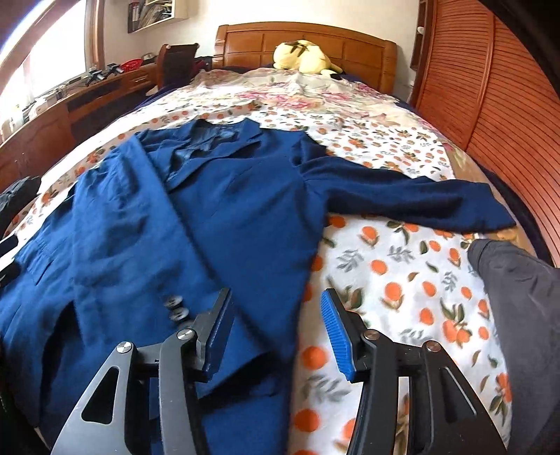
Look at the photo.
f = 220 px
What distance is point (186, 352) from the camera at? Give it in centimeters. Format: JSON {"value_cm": 6.6}
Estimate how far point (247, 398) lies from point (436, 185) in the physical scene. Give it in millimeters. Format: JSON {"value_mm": 400}
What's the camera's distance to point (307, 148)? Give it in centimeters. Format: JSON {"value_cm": 33.7}
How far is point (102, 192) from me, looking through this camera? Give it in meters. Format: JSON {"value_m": 0.261}
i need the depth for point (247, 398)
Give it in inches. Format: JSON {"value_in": 4.5}
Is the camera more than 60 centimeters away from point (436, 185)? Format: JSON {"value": false}
